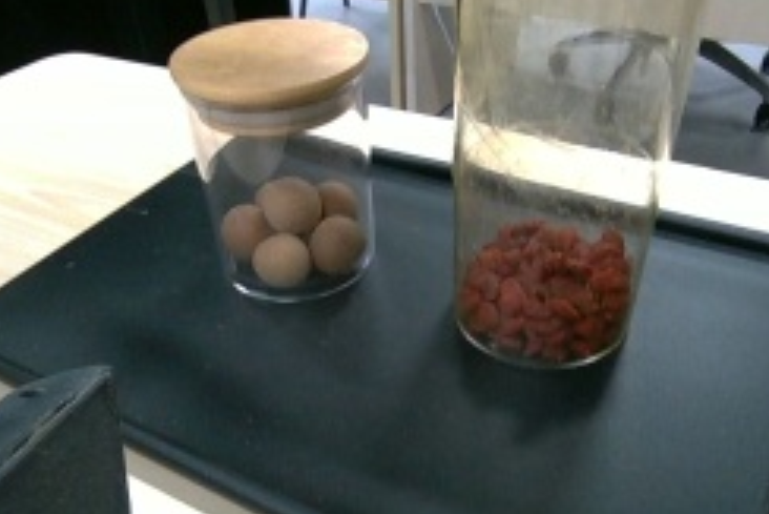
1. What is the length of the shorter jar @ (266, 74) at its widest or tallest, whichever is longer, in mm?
Around 102 millimeters.
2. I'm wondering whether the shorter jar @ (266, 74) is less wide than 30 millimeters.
Nope.
